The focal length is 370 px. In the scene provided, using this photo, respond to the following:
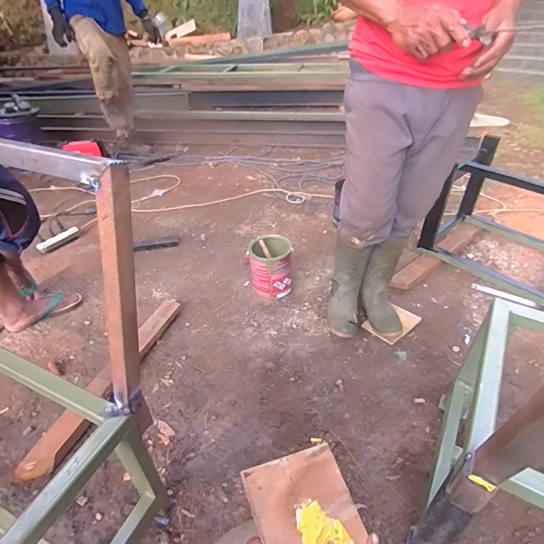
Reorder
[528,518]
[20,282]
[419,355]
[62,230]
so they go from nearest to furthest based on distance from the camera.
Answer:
[528,518] < [419,355] < [20,282] < [62,230]

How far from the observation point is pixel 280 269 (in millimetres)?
1364

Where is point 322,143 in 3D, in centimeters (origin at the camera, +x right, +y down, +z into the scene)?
(36.7, -93.7, 266.9)

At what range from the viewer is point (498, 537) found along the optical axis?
0.81m

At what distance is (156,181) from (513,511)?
7.424 feet

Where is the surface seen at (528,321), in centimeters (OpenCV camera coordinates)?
(53.9, 10.4, 77.6)

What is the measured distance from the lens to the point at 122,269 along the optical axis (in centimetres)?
53.1

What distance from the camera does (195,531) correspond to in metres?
0.84

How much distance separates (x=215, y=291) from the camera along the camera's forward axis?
4.799ft

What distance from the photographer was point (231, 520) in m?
0.85

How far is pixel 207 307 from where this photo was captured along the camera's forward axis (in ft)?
4.58

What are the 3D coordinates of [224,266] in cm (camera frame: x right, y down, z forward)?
(-20.7, -2.6, 158.7)

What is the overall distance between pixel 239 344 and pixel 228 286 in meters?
0.31

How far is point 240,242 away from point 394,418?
1030 mm

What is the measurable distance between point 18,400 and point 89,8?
2.33 metres

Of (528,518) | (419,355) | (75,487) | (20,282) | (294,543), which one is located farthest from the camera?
(20,282)

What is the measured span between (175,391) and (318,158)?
1956 millimetres

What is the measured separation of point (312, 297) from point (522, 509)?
0.85m

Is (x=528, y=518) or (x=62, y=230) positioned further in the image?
(x=62, y=230)

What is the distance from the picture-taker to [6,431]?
1.03 m

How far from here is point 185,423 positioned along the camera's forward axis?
1.04 meters

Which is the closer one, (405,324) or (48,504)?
(48,504)
